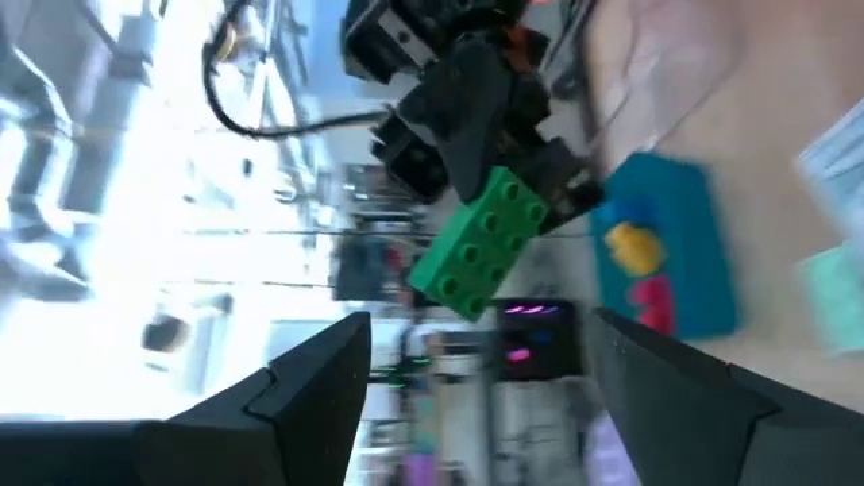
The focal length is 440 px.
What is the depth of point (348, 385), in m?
0.09
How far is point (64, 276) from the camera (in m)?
2.16
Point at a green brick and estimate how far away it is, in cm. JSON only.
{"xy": [469, 258], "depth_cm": 18.5}
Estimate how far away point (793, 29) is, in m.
0.32
